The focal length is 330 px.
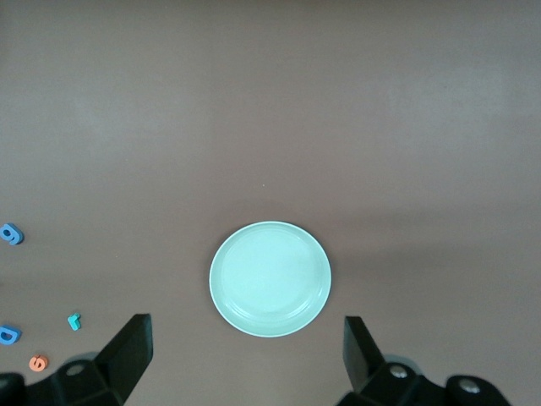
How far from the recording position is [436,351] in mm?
590

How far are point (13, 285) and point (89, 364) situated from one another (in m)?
0.571

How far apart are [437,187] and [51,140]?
24.56 inches

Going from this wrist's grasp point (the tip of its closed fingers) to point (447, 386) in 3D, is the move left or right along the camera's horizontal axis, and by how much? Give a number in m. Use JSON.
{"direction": "right", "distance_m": 0.064}

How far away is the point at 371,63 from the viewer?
0.508 metres

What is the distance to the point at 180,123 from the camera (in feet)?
1.671

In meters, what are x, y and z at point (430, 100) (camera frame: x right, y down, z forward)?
(0.253, -0.167, 0.521)

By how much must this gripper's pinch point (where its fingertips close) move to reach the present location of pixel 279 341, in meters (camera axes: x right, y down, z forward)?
(0.023, 0.182, 0.411)

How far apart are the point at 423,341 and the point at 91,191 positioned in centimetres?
62.6

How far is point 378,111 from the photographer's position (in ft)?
1.705

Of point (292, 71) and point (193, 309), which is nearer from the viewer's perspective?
point (292, 71)

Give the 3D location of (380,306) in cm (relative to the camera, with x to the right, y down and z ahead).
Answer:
(19.0, 17.9, 57.2)

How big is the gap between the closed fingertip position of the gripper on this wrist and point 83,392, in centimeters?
8.2

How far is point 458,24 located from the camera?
50.5cm

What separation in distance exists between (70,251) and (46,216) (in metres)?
0.067

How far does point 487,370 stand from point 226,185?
58.3cm

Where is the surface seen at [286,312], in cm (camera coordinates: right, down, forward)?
(2.5, 18.5, 56.0)

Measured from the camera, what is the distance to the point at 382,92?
516 millimetres

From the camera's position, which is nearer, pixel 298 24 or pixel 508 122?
pixel 298 24

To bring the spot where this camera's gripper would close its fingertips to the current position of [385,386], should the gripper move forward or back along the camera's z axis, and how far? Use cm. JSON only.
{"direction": "back", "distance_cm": 6.6}

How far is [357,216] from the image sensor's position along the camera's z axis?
545 millimetres

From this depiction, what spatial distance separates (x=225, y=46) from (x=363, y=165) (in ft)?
0.933

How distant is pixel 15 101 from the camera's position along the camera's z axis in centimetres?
49.4

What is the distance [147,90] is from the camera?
50.0cm

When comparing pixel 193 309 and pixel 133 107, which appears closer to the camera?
pixel 133 107
